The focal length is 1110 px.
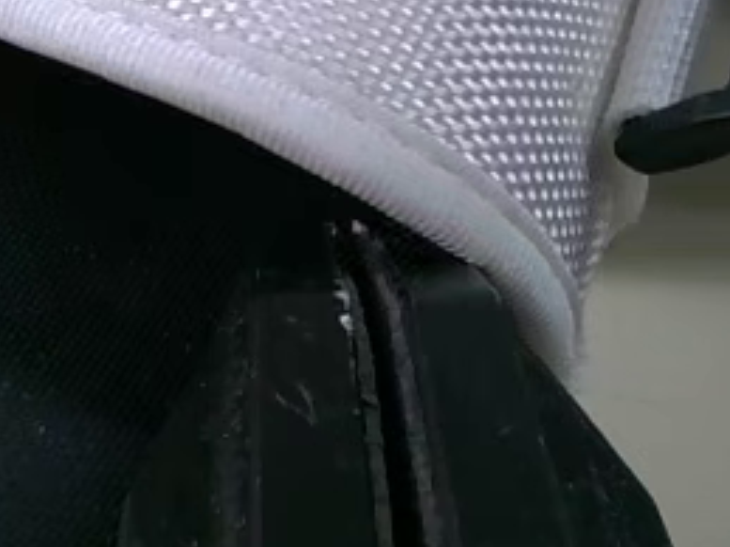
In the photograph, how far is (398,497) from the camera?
0.207 feet

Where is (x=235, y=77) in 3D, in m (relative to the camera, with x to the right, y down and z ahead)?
(-0.010, -0.015, 0.081)

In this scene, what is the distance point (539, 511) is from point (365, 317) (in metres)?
0.017

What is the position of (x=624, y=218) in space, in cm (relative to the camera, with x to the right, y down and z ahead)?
(2.6, -0.6, 11.7)

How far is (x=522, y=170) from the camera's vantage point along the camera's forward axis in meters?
0.092

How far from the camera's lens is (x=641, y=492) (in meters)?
0.070

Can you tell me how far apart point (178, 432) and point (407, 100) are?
0.032 meters

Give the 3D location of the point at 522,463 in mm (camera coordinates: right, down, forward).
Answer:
(9, 11, 64)

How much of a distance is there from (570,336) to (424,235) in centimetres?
1.8

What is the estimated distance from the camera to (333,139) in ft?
0.269

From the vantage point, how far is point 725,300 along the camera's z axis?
6.89 inches

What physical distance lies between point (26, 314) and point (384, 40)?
0.045m

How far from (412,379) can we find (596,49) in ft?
0.167

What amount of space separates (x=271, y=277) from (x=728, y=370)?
0.111 meters

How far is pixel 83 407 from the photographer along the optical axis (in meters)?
0.101

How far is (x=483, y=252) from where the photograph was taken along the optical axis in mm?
86

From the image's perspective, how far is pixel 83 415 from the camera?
100 millimetres

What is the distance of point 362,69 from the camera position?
0.085m
